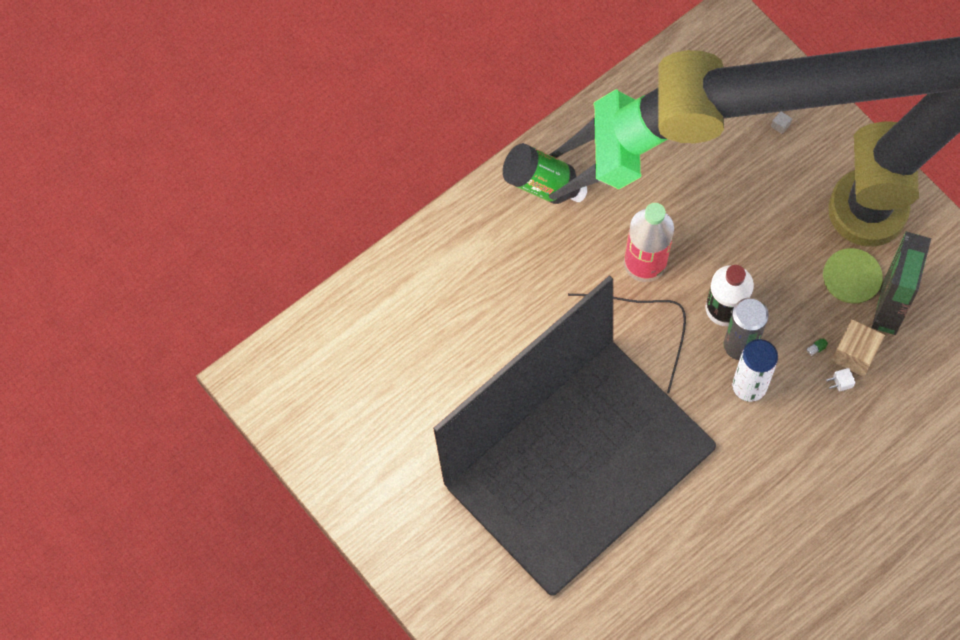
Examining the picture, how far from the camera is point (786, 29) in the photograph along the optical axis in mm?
4624

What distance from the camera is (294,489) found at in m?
3.282

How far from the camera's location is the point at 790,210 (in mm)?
3466

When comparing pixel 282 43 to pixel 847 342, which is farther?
pixel 282 43

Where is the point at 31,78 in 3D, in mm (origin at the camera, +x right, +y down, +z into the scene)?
(-938, -505, 4562)

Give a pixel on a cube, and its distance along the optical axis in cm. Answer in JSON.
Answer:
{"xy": [858, 347], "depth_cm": 331.9}

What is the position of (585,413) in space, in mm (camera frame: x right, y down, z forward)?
(161, 142, 3320)

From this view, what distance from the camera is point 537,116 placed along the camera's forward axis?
14.894 feet

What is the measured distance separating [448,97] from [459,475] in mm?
1455

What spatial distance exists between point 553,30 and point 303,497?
1657 mm

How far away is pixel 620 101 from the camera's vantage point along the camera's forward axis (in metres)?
3.286

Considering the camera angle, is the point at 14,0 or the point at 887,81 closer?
the point at 887,81

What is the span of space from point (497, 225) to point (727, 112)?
473 mm

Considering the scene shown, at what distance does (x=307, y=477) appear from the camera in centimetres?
329.0

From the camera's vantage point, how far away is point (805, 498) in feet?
10.777

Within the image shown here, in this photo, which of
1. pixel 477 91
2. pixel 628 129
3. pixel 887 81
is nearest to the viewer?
pixel 887 81

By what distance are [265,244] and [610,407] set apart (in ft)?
4.269

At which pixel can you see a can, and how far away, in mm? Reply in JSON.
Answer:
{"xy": [755, 370], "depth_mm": 3222}

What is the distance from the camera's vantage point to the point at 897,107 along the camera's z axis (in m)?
4.556
